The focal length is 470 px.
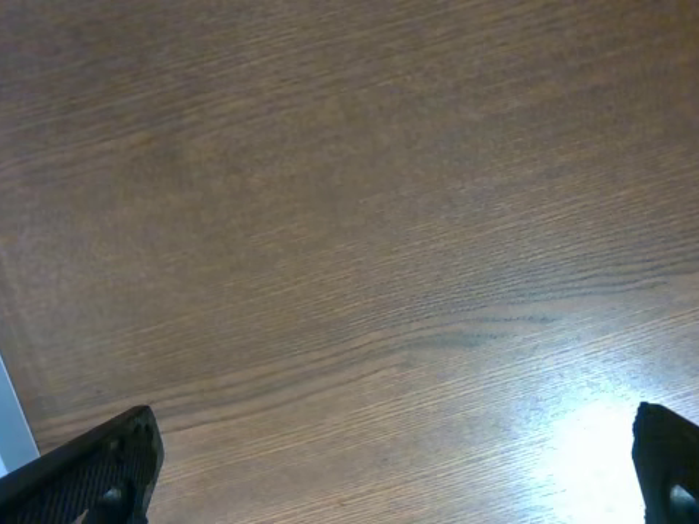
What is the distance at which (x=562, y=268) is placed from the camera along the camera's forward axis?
11.28 inches

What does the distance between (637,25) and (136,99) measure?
30.6 cm

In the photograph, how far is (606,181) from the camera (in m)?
0.282

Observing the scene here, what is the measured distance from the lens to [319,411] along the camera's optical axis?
296 millimetres

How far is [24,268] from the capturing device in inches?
11.50

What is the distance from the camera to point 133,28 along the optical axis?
281 millimetres

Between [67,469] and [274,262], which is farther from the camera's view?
[274,262]

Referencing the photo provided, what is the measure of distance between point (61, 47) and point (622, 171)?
0.342m

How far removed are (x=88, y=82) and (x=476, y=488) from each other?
0.342 m

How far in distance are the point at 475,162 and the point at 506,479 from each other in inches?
8.01

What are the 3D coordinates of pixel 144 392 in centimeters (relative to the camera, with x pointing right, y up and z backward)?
(-12.3, -7.9, -29.7)

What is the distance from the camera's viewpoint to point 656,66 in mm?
277

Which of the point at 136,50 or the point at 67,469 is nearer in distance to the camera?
the point at 67,469

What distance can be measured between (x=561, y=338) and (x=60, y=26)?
0.352m

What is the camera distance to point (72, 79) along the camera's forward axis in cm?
28.4

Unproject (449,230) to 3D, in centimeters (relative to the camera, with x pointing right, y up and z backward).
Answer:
(6.2, 1.9, -28.6)

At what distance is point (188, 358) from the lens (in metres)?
0.295

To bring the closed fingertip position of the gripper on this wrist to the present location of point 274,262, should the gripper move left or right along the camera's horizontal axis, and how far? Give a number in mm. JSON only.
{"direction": "left", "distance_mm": 52}

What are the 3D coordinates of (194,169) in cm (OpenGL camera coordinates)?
(-9.1, 5.5, -28.6)

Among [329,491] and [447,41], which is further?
[329,491]

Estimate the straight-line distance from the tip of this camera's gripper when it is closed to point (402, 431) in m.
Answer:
0.215

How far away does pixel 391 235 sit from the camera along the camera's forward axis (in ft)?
0.942

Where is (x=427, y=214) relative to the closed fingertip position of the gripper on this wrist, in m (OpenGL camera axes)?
(0.041, 0.063, -0.191)

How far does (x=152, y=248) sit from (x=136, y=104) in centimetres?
8.5

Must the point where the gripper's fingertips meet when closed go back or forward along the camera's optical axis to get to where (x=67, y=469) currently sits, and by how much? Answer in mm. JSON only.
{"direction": "back", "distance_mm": 21}
